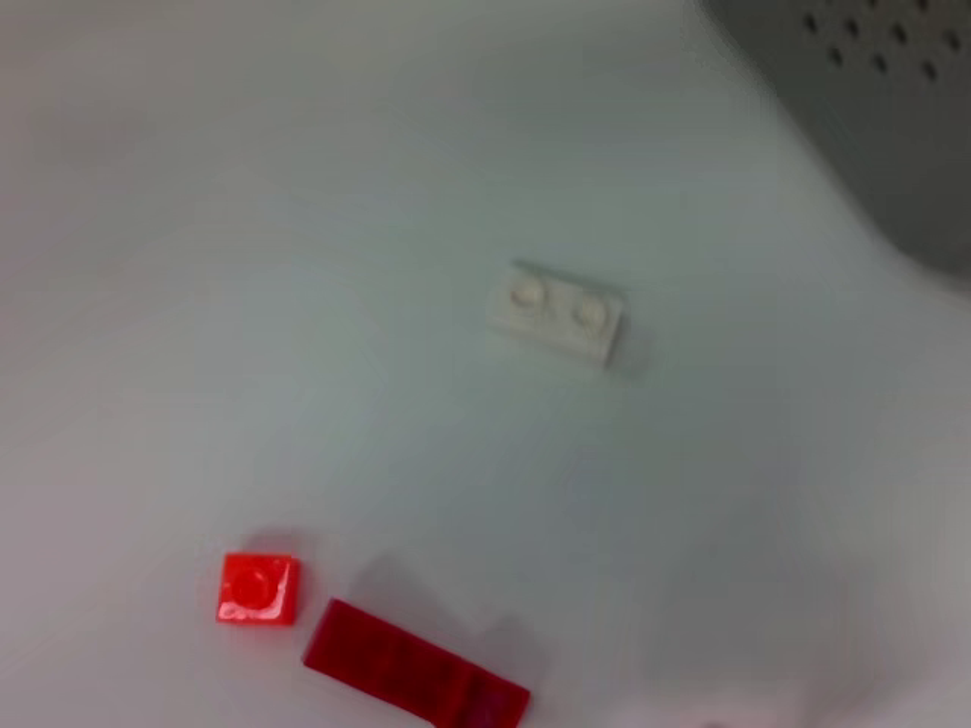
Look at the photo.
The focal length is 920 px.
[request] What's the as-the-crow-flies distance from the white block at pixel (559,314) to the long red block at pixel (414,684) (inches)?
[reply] About 3.8 in.
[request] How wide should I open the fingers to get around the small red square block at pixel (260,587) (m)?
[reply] About 0.018 m.
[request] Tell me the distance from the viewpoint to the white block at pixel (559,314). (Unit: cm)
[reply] About 23.9 cm.
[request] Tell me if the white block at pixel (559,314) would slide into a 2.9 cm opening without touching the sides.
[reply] Yes.
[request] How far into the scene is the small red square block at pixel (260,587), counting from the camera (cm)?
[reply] About 21.9 cm.
